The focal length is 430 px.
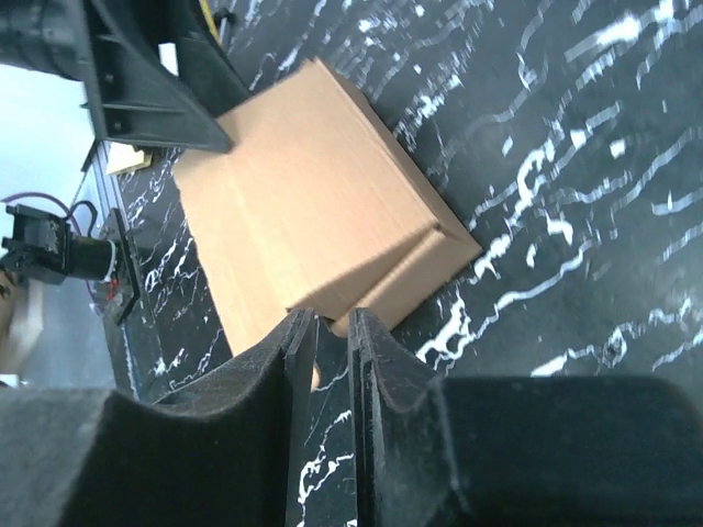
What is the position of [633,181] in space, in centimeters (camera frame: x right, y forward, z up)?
(13.9, 21.1, 4.2)

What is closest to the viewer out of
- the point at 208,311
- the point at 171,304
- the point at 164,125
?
the point at 164,125

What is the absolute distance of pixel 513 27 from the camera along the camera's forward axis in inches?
10.58

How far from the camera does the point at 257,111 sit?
30.1cm

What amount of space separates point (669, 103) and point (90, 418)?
262 millimetres

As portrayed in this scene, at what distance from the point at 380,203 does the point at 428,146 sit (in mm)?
87

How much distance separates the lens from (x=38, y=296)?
916 millimetres

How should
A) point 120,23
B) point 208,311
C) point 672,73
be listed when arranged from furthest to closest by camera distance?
point 208,311, point 120,23, point 672,73

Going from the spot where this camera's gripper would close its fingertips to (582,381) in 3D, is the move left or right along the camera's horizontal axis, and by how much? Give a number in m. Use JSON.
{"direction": "right", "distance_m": 0.027}

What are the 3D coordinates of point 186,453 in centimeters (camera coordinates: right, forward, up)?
(-1.9, 5.0, -2.2)

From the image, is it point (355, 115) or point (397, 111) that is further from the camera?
point (397, 111)

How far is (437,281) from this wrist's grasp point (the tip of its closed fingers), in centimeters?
13.1

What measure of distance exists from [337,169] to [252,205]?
57 mm

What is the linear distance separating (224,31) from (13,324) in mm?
750

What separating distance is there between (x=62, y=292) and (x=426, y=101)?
0.82 meters

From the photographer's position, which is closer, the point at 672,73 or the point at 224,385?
the point at 224,385

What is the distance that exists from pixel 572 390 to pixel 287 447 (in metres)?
0.09

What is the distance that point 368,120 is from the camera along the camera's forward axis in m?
0.27

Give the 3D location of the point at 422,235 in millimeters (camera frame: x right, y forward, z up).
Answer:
(36, 224, 17)

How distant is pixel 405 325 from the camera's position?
0.941ft

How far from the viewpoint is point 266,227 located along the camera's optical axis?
254 millimetres

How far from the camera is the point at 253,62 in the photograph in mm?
476

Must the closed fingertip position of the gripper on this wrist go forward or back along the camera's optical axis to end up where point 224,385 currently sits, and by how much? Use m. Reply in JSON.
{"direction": "back", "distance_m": 0.069}

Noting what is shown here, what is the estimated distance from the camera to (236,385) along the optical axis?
0.263ft

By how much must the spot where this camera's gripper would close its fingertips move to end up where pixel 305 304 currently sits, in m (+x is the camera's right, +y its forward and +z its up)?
(-0.016, 0.080, -0.003)

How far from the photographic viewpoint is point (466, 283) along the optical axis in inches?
10.35

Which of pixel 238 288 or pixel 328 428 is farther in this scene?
pixel 328 428
